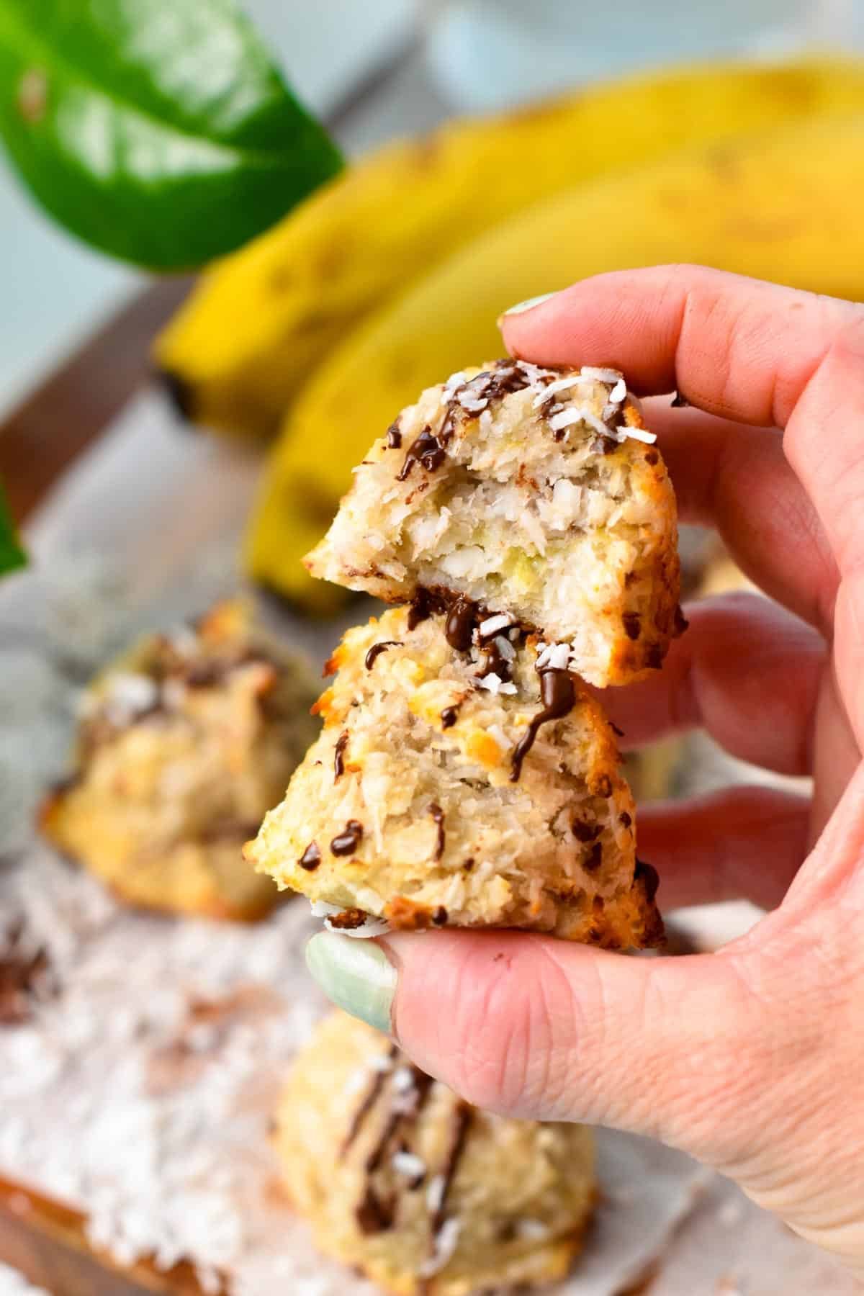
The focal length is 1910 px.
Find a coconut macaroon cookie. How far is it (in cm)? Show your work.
Position in the image: (460, 790)
Opposite edges: (316, 708), (654, 883)
Span in pixels = sqrt((654 - 316)^2 + (883 - 708)^2) = 381 px
Physical span: about 4.9 cm
Depth = focal length * physical span / span in pixels = 1910 * 4.9 / 381 = 24.6 cm
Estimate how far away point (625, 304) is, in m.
0.265
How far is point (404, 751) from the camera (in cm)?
24.8
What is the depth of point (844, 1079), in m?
0.224
